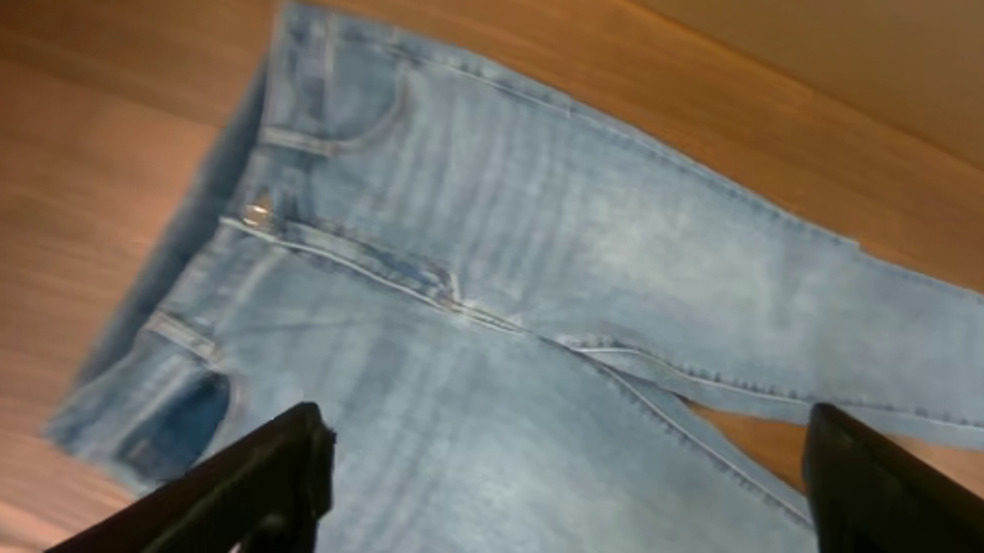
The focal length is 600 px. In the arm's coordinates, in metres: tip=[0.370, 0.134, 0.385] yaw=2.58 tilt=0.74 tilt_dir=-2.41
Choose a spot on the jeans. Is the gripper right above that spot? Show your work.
Jeans: at (533, 259)
Where the gripper would land: (442, 384)
Error right in the picture: about 0.069 m
Error up in the picture: about 0.102 m
Picture right, in the arm's axes = (cos(yaw), sin(yaw)) = (cos(2.58), sin(2.58)) = (-0.846, 0.533)
Picture up, in the arm's axes = (-sin(yaw), cos(yaw)) = (-0.533, -0.846)
Move = error right * picture right + error up * picture up = 0.069 * (-0.846, 0.533) + 0.102 * (-0.533, -0.846) = (-0.113, -0.050) m
New position = tip + move = (0.370, 0.134) + (-0.113, -0.050) = (0.257, 0.084) m
Length of the move = sqrt((-0.113)^2 + (-0.050)^2) = 0.124 m
Lined up (within 0.02 m)? 0.124 >= 0.02, so no
